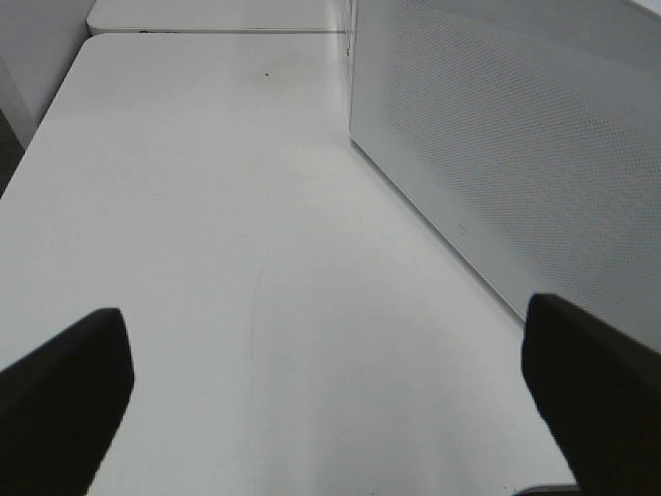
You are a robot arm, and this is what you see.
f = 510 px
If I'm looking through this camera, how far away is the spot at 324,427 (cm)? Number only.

35.4

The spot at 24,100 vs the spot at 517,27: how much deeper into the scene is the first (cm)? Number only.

25.2

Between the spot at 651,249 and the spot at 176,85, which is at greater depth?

spot at 176,85

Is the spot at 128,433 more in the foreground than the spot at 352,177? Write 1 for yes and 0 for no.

1

